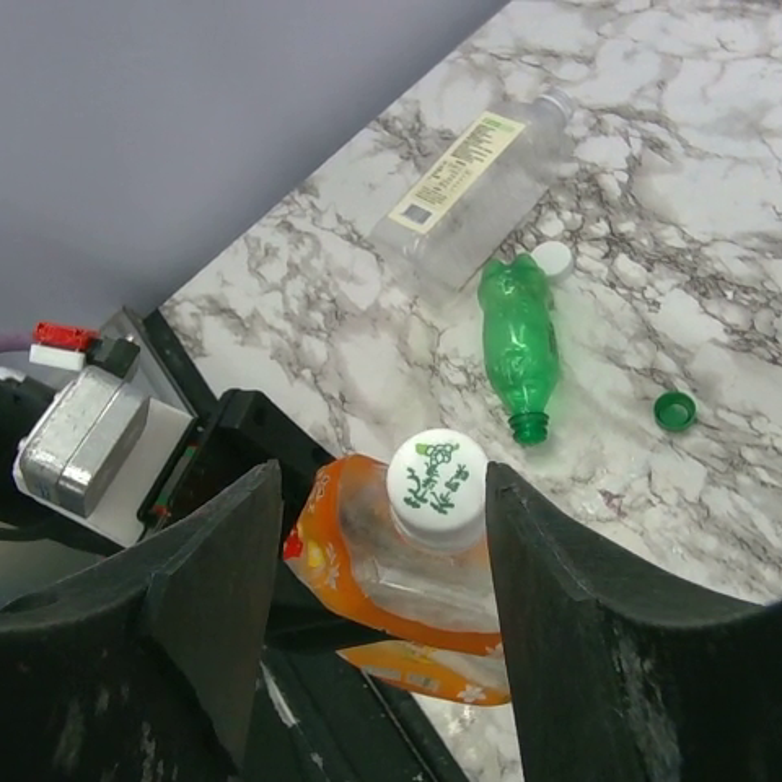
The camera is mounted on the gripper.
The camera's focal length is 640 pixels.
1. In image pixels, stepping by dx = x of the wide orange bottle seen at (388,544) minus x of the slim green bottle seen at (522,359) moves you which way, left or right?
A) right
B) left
B)
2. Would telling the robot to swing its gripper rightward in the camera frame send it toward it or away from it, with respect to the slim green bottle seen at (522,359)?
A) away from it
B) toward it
B)
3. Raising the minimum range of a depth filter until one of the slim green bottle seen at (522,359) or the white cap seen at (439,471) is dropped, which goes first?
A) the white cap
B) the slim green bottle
A)
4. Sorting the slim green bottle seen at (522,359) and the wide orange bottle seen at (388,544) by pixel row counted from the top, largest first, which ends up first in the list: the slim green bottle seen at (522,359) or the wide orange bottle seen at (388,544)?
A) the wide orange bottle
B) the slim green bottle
A)
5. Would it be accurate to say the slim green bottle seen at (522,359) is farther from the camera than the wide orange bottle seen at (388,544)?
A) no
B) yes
B)
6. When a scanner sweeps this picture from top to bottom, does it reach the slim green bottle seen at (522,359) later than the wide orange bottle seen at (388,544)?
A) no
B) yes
A)
